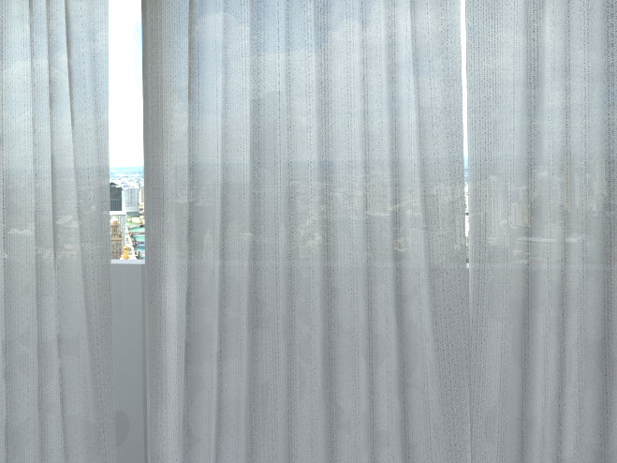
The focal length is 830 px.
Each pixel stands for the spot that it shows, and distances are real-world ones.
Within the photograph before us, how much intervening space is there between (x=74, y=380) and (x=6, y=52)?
1.27 m

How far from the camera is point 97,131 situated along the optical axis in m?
3.02

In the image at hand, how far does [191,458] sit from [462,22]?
1760mm

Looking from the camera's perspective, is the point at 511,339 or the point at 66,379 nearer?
the point at 511,339

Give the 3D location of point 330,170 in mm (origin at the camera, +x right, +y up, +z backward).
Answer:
(73, 200, -2691)

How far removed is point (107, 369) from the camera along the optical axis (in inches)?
120

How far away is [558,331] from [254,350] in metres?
0.98

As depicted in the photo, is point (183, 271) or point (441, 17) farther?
point (183, 271)

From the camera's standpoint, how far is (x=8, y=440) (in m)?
3.15

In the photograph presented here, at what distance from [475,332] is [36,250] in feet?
5.41

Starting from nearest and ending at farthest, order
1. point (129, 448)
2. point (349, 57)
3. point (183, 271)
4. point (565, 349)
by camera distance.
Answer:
point (565, 349) < point (349, 57) < point (183, 271) < point (129, 448)

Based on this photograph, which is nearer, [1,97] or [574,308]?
[574,308]

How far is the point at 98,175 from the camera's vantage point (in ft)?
9.94

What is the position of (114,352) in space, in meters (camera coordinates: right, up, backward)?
(-0.74, -0.46, -3.17)

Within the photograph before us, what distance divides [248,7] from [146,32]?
449mm

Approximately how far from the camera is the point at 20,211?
316cm

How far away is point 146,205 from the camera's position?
10.1 feet

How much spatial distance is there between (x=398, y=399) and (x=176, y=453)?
2.78 ft

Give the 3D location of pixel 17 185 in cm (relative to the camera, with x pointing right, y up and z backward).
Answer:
(-112, 18, -314)

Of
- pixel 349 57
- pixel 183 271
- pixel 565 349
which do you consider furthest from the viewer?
pixel 183 271

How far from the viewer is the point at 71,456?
3.09m

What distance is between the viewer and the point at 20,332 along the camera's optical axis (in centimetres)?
317

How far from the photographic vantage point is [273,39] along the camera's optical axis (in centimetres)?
279
